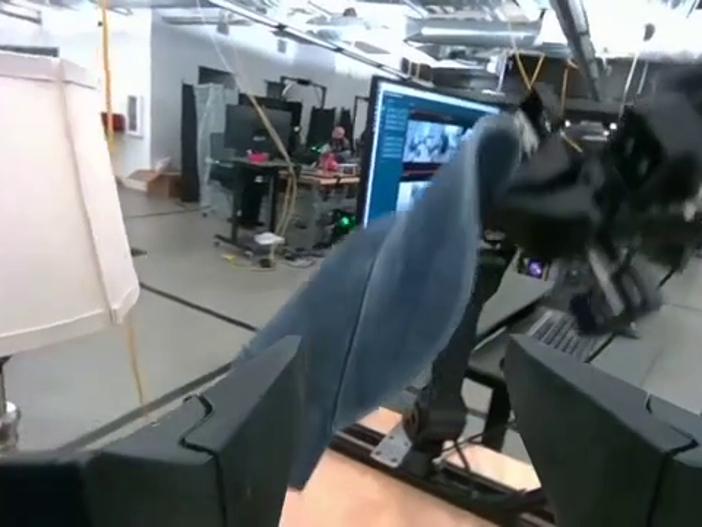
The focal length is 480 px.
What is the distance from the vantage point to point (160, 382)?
2537mm

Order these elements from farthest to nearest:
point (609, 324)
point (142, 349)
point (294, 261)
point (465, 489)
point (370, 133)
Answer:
point (294, 261), point (142, 349), point (370, 133), point (465, 489), point (609, 324)

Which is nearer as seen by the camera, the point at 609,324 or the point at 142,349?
the point at 609,324

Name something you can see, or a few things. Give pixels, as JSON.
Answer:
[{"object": "held hat", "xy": [378, 299]}]

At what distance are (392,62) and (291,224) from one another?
237.1cm

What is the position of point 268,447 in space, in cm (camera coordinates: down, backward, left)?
(3.0, -7.8, 1.4)

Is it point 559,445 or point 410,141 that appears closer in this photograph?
point 559,445

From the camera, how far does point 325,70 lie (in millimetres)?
5735

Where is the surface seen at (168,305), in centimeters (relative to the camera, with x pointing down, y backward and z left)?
(30.6, -348.5, 133.5)

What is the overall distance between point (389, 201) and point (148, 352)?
2149 millimetres

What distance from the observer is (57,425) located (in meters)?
2.114

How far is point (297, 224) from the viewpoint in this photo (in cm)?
510.7

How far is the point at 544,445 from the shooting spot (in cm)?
8.7

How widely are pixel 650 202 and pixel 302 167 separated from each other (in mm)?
4841

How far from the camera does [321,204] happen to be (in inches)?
200.24

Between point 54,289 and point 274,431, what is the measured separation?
0.348 meters

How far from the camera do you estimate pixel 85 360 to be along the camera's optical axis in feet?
8.684

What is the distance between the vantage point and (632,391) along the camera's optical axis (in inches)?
2.91
